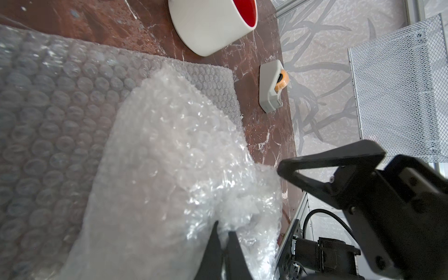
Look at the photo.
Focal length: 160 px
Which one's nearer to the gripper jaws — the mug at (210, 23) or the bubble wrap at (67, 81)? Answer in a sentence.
The bubble wrap is the closer one.
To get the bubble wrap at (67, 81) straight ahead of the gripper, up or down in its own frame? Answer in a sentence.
It's up.
